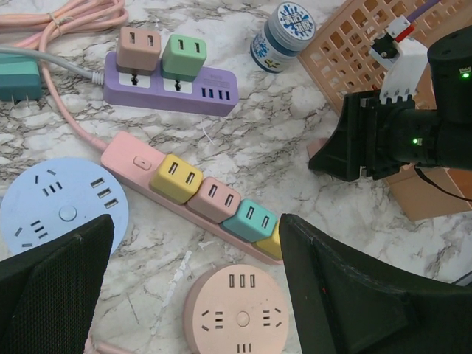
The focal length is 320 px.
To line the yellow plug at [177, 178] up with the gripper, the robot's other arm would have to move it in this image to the right.
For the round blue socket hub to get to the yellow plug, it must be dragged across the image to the right.
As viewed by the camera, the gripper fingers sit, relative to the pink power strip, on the right.
